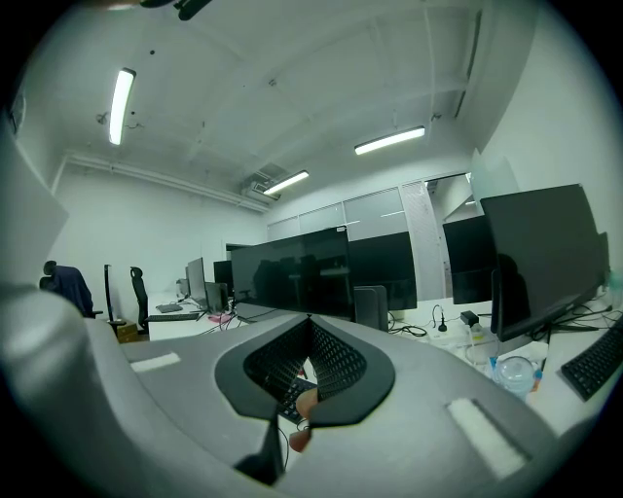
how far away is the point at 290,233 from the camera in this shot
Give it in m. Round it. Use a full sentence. The range from the camera to the point at 290,233 is 3.7 meters.
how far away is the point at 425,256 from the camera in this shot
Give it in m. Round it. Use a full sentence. The range from the camera to the point at 425,256 is 2.2 meters.
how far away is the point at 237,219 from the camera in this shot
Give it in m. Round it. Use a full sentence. The range from the camera to the point at 237,219 is 3.6 meters.
